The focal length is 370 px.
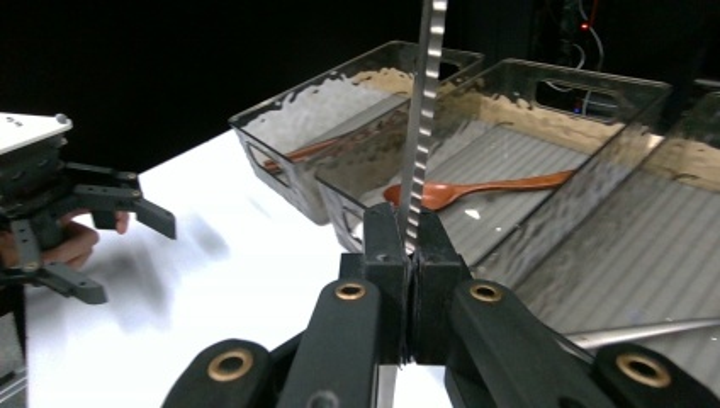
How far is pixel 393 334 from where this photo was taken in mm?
80

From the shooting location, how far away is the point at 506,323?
61mm

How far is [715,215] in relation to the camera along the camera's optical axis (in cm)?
28.1

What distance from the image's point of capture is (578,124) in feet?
1.202

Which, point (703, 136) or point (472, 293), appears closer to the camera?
point (472, 293)

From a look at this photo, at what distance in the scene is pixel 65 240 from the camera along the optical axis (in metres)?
0.317

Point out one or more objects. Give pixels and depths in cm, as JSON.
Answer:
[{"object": "knife", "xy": [423, 111], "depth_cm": 7.7}]

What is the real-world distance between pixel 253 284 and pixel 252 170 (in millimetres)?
187

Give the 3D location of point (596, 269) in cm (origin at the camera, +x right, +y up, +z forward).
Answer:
(17.1, -4.7, 26.4)

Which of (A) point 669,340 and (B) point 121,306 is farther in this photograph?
(B) point 121,306

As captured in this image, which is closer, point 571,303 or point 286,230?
point 571,303

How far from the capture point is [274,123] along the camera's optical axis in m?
0.443

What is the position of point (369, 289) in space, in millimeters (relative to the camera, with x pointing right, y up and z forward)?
(2, -16, 70)

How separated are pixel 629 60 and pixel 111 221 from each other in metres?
1.752

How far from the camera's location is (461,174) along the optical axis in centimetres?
37.7

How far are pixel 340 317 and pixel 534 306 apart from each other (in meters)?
0.199

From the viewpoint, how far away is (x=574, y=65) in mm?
1500

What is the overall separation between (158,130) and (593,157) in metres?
0.765
